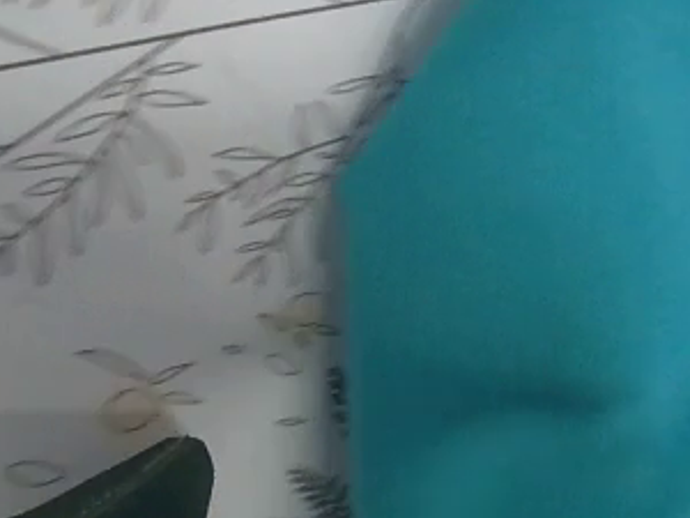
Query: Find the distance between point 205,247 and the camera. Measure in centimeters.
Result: 14.7 centimeters
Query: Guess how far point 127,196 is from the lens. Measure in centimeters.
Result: 13.9 centimeters
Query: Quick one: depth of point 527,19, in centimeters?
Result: 13.9 centimeters
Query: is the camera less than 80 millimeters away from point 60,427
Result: no
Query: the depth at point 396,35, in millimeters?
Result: 150 millimeters
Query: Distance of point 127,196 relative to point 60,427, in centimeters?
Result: 3.8 centimeters
